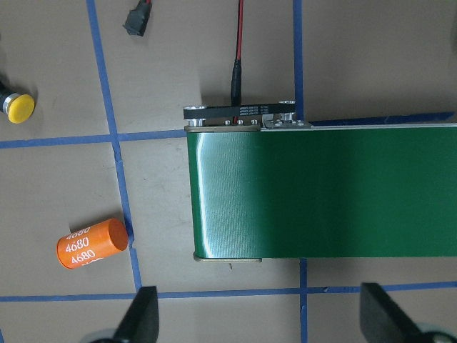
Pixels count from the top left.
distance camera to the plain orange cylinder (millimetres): 426
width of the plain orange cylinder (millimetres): 44
